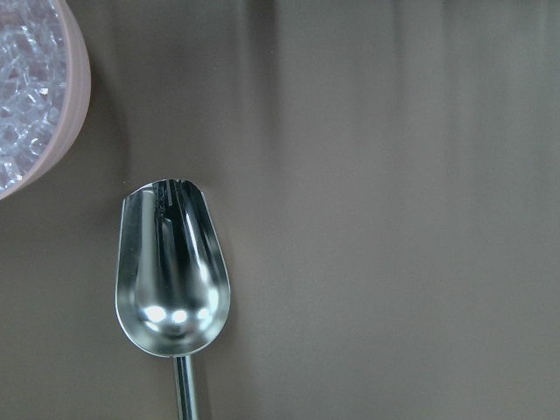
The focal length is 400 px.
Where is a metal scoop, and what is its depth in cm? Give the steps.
Location: (171, 299)
Edges: (115, 300), (229, 300)
Size in pixels = 229 - 115 = 114 px
Physical size ≈ 9.6 cm
Depth = focal length * physical size / size in pixels = 400 * 9.6 / 114 = 33.7 cm
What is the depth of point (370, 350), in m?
0.385
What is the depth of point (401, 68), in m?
0.347
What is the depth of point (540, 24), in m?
0.341
